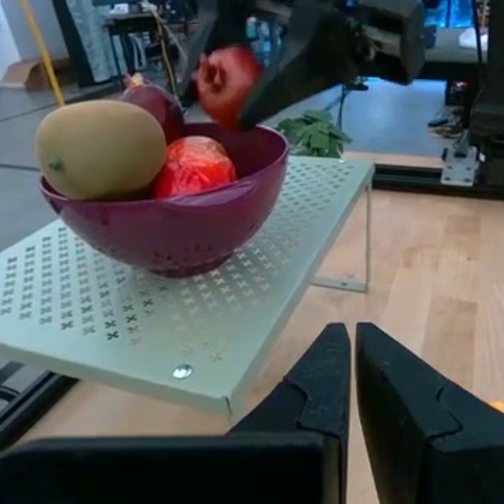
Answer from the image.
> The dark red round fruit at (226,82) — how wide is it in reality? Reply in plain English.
Something like 3.2 centimetres.
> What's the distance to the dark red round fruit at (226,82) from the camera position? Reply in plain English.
Somewhere near 24.6 centimetres.
